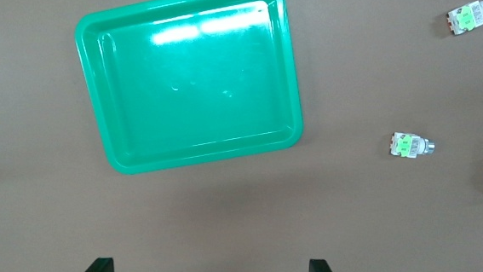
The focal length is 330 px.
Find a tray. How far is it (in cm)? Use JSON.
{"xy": [190, 72], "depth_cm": 54.9}
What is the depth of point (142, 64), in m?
0.55
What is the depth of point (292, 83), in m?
0.52
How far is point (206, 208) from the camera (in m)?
0.60
